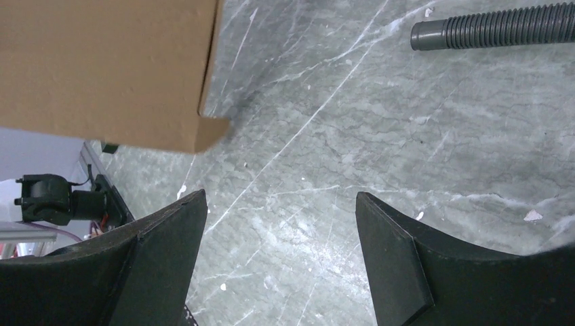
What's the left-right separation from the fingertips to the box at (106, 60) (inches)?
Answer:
7.6 inches left, more or less.
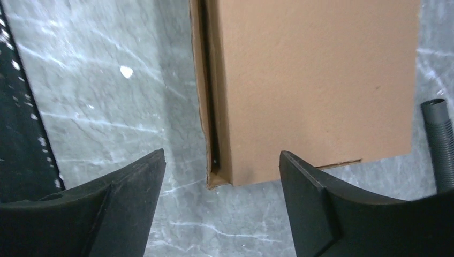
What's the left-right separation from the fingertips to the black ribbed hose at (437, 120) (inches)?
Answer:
10.5 inches right, more or less.
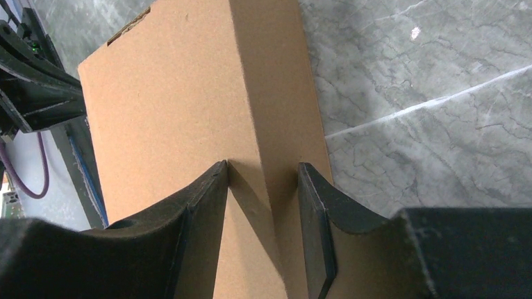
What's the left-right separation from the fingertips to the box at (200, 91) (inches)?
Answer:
1.2 inches left, more or less.
